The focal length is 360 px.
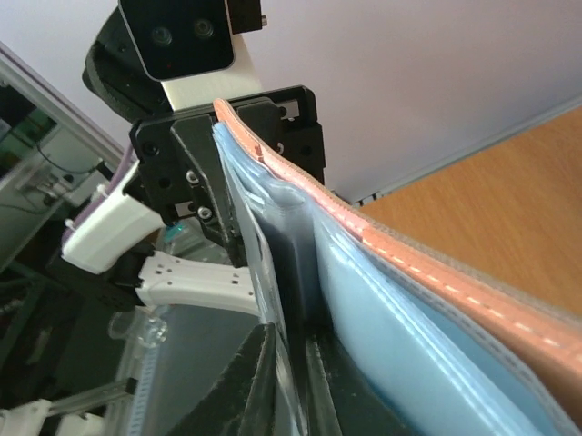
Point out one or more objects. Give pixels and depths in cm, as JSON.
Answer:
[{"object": "dark card", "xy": [289, 263], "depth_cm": 9.1}, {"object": "blue pocket", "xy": [391, 318], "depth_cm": 6.8}]

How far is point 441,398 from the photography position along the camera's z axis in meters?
0.059

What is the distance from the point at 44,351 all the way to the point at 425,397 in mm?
3514

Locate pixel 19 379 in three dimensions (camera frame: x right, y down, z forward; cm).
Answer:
(-206.8, 126.1, 272.2)

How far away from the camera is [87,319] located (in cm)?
272.9

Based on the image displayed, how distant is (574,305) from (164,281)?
500 millimetres

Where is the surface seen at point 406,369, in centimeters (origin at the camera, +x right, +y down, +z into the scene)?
(2.2, 2.9, 6.6)

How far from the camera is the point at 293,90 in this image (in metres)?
0.194

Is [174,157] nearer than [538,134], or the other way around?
[174,157]

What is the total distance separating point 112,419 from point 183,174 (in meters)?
0.761

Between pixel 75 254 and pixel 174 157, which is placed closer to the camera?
pixel 174 157

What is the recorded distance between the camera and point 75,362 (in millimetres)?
2458

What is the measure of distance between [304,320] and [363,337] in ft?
0.071

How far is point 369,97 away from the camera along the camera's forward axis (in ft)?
2.040

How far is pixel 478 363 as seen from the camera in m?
0.058

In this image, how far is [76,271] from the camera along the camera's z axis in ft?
1.404

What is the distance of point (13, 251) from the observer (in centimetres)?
77.9

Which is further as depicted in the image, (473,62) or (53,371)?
(53,371)
